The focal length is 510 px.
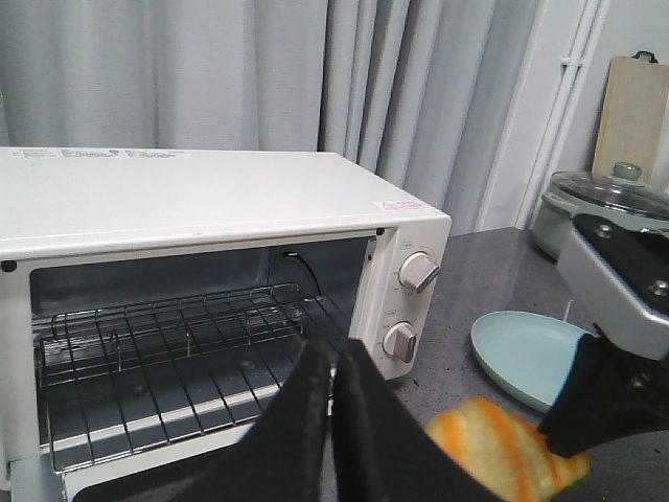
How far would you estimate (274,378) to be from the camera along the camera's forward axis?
0.507 meters

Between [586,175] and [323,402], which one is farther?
[586,175]

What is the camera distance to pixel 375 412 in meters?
0.077

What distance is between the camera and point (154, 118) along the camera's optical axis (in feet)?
2.021

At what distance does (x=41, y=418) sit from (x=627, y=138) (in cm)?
114.8

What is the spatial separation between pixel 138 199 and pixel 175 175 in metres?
0.069

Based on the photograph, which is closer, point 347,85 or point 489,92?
point 347,85

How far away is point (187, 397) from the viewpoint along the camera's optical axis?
43.5cm

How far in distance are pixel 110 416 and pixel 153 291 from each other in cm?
18.8

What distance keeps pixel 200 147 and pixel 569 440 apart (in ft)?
1.630

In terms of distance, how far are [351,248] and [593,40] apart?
2.425 ft

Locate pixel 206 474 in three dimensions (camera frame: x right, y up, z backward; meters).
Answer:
(-0.015, -0.029, -0.062)

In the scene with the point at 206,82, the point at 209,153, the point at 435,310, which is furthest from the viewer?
the point at 435,310

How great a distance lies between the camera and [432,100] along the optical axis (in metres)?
0.852

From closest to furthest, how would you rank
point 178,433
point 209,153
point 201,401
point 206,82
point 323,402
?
point 323,402 < point 178,433 < point 201,401 < point 209,153 < point 206,82

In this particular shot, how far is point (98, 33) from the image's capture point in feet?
1.731

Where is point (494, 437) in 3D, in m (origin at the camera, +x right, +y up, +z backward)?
(0.095, -0.125, -0.307)

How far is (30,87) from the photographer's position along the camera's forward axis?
1.736 ft

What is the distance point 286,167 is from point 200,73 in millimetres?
174

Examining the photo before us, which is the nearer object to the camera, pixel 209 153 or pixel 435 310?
pixel 209 153

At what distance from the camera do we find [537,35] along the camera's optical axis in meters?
0.912

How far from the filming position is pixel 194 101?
23.80 inches

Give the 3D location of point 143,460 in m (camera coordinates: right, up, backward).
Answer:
(-0.135, -0.163, -0.363)
